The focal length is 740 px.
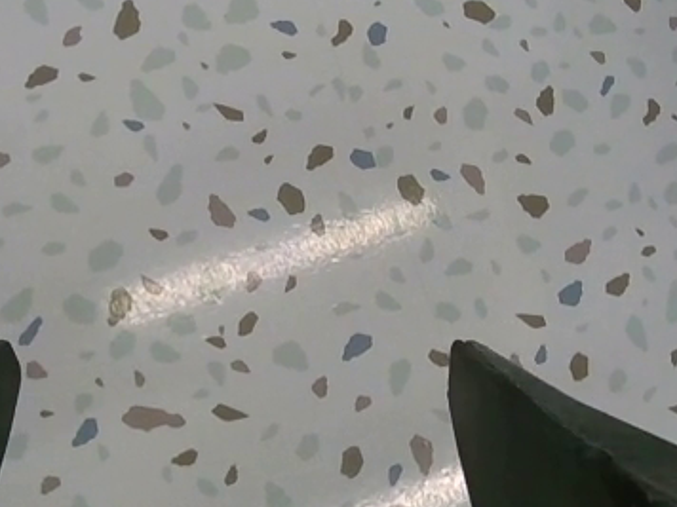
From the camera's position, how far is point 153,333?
1.245 ft

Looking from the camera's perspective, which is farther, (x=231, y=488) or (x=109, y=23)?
(x=109, y=23)

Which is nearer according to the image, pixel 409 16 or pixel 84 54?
pixel 84 54

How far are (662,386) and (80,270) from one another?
1.111ft

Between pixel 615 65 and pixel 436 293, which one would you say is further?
pixel 615 65

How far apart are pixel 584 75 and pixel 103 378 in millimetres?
346

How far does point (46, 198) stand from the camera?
378 mm

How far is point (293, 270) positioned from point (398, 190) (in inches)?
3.10

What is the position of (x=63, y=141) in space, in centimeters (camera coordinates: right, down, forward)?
(-14.8, -6.0, 38.6)

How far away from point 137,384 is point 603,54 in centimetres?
35.5

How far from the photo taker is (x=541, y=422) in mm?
103

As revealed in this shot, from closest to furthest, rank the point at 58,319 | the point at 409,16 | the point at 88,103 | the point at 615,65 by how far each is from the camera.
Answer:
1. the point at 58,319
2. the point at 88,103
3. the point at 409,16
4. the point at 615,65

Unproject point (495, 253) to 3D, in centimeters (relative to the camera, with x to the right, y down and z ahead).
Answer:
(9.0, 0.0, 44.1)

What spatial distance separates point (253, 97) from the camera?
42.0 centimetres

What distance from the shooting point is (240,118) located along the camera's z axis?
1.363 ft

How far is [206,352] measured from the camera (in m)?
0.385

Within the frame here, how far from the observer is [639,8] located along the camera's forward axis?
1.656ft

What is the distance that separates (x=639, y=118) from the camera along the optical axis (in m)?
0.486

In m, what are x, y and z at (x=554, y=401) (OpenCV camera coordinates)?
(0.031, 0.022, 0.112)

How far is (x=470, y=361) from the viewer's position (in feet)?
0.449

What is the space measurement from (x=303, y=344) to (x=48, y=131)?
0.587ft

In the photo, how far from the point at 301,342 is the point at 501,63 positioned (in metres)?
0.216

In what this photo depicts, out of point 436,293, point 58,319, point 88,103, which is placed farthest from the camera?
point 436,293
